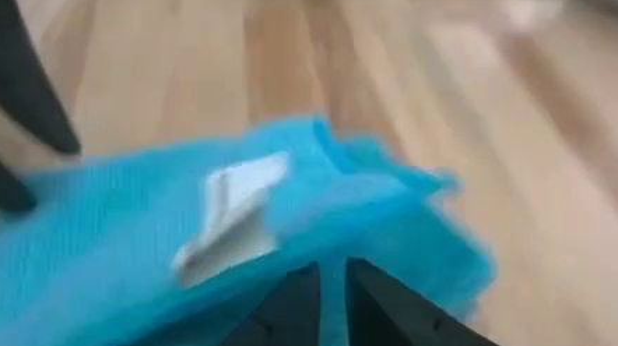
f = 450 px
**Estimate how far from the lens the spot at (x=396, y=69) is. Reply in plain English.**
Depth: 290 millimetres.

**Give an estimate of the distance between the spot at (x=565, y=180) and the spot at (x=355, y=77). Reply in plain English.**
approx 126 millimetres

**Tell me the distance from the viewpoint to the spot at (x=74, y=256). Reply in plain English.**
It's about 128 millimetres away.

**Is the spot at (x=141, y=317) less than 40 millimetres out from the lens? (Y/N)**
N

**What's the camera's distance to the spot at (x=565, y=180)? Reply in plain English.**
234 millimetres.

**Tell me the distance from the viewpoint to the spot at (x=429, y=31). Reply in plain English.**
Around 332 millimetres.

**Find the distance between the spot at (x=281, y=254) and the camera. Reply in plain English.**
Its depth is about 118 millimetres.

